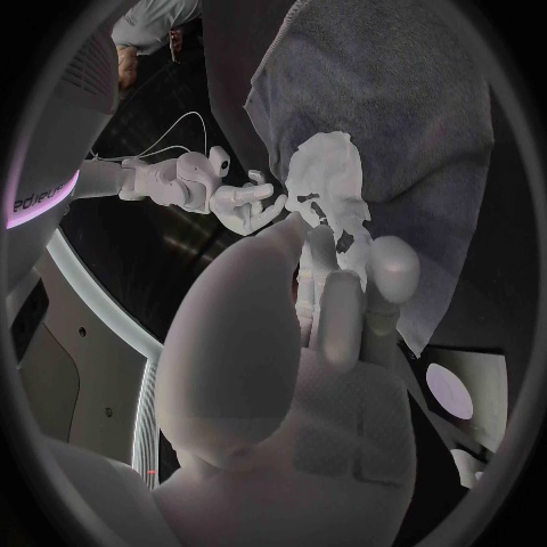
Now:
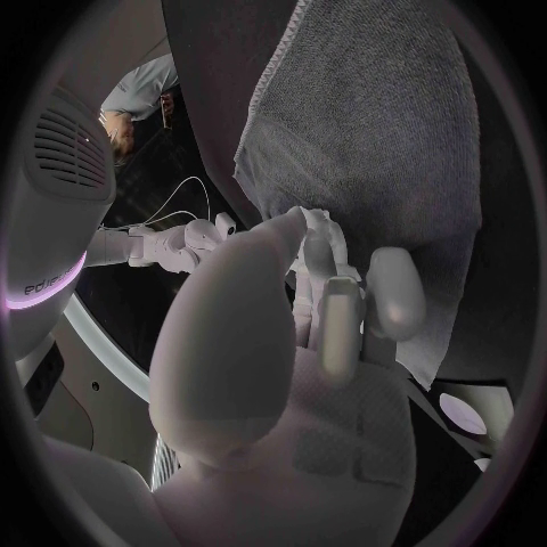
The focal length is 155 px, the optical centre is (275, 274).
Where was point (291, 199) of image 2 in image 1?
[307, 126]
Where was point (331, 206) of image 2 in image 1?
[352, 131]
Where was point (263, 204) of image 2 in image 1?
[275, 134]
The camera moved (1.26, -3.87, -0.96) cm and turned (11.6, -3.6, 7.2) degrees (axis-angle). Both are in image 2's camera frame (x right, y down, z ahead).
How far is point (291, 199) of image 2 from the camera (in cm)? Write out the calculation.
Same point in image 1: (307, 126)
Lens distortion: too large to triangulate
Estimated depth ≈ 16.8 cm
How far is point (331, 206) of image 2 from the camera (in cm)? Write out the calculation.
Same point in image 1: (352, 131)
Lens distortion: too large to triangulate
Estimated depth ≈ 12.1 cm
